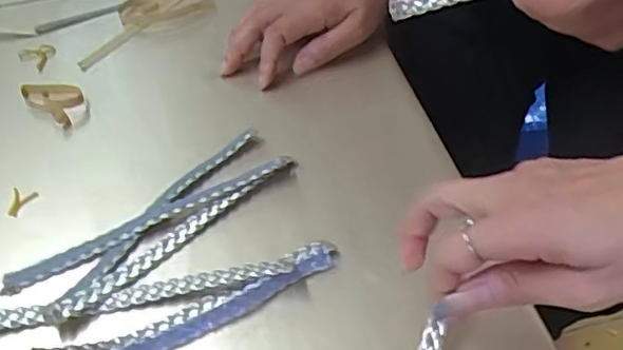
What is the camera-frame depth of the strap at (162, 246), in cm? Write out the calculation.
Edges: (55, 324), (276, 159)
Physical size parallel to the image plane ≈ 17.8 cm
Size in pixels = √((276 − 55)² + (324 − 159)²) = 276 px
Focal length ≈ 620 px
Depth = focal length × physical size ÷ size in pixels = 620 × 17.8 ÷ 276 = 40.0 cm
